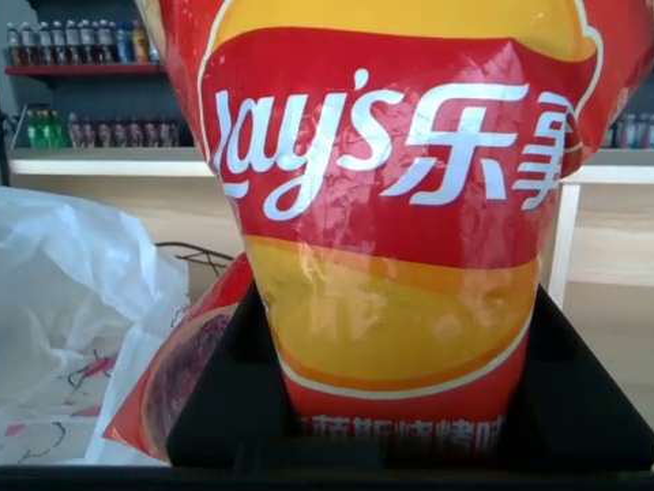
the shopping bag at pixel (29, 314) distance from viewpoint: 45.5 cm
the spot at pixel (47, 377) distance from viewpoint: 43.8 cm
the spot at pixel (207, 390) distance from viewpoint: 7.7 cm
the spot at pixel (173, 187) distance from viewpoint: 68.5 cm
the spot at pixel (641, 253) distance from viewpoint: 54.9 cm
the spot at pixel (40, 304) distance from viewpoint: 45.7 cm
